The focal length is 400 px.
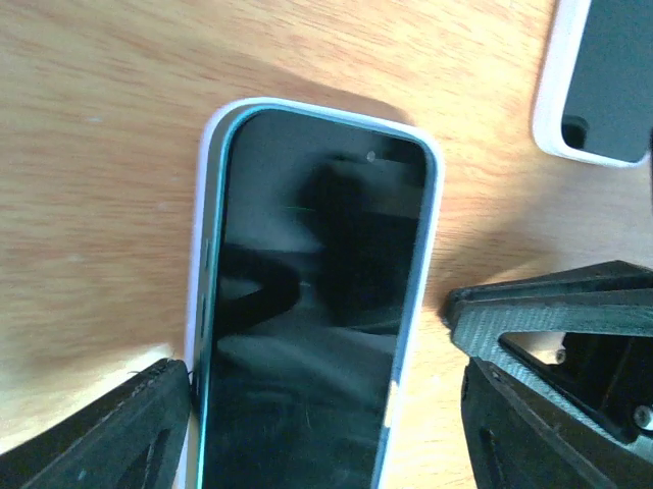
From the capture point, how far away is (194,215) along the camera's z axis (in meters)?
0.106

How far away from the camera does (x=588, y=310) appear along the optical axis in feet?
0.407

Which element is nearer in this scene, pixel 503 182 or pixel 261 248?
pixel 261 248

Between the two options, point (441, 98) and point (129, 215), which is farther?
point (441, 98)

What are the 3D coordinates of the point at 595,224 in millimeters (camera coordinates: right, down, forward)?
(136, -8, 198)

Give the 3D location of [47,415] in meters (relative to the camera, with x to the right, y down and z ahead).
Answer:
(-0.070, 0.044, 0.101)

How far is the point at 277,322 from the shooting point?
0.111 metres

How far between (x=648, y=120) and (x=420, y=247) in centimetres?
13.7

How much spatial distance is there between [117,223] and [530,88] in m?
0.153

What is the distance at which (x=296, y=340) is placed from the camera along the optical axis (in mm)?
114

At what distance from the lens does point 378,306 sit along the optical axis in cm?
12.2

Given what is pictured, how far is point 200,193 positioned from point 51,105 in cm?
3.7

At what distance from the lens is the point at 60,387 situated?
10.1 cm

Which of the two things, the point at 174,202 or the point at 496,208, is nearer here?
the point at 174,202

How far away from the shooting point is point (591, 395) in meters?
0.145

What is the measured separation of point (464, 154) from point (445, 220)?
0.083 ft

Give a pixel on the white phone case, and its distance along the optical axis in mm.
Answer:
(434, 195), 121 mm

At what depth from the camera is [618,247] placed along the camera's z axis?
214 millimetres
